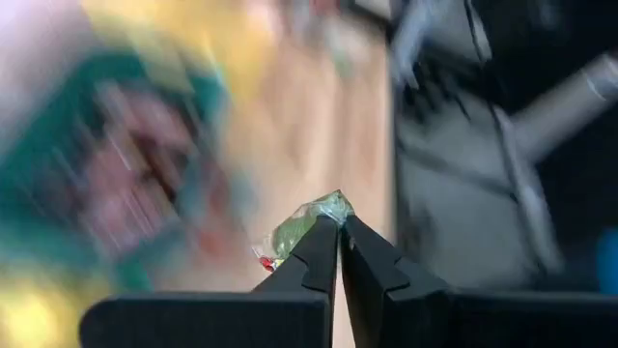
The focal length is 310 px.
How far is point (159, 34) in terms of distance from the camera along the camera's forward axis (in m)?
0.41

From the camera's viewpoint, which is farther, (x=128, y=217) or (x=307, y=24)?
(x=307, y=24)

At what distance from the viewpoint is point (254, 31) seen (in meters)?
0.44

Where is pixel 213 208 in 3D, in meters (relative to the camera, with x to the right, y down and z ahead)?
(-0.103, 0.034, 0.333)

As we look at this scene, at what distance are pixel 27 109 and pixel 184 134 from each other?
6.14 inches

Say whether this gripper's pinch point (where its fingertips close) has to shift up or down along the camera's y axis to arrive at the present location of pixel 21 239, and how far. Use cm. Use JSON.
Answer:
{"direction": "down", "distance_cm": 2.6}

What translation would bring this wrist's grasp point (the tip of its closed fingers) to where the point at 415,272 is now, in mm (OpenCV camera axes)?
(12, 1, -43)

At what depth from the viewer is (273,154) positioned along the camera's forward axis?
39.5 centimetres

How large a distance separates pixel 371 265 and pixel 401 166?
423mm

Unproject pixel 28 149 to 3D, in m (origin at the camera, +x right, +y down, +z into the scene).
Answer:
(-0.231, -0.022, 0.254)

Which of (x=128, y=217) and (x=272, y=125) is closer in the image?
(x=128, y=217)

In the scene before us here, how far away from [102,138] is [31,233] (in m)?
0.09

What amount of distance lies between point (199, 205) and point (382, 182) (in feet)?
0.82

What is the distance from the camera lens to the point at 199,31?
440mm

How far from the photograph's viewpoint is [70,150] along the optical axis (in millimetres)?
271

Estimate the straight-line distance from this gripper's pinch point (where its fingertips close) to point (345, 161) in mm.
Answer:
331

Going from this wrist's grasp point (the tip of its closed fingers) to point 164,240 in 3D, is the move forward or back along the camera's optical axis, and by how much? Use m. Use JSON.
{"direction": "forward", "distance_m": 0.182}

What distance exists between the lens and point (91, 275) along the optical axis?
234mm

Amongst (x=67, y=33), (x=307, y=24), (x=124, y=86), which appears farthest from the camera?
(x=307, y=24)

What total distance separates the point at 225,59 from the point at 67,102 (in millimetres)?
206

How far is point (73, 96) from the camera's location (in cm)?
29.6

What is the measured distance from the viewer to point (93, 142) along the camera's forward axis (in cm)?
27.9

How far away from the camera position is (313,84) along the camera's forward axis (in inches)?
18.99

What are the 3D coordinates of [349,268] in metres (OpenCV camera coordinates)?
(0.010, 0.025, 0.085)

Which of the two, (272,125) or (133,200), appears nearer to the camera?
(133,200)

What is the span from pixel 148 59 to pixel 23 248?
209mm

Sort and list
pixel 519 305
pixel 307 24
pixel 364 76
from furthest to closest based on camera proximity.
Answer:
pixel 364 76 → pixel 307 24 → pixel 519 305
